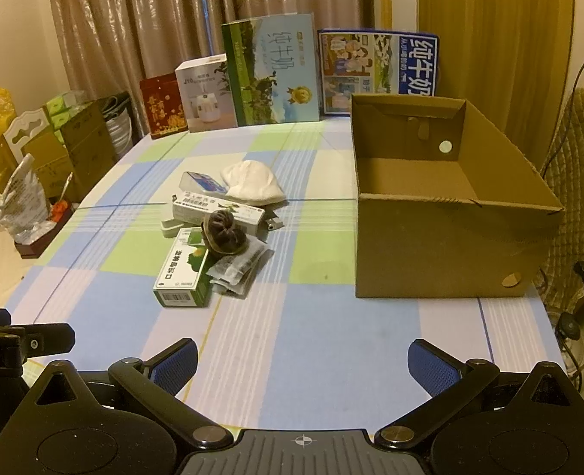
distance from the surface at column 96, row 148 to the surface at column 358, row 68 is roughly 49.4 in
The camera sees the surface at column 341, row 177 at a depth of 21.4 in.
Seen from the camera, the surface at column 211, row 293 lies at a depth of 14.7 in.
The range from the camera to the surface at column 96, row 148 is 51.2 in.
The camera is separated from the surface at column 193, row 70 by 26.7 in.
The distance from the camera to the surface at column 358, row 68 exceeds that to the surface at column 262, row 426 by 17.0 in.
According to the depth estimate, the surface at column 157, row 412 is 2.4 in from the camera.
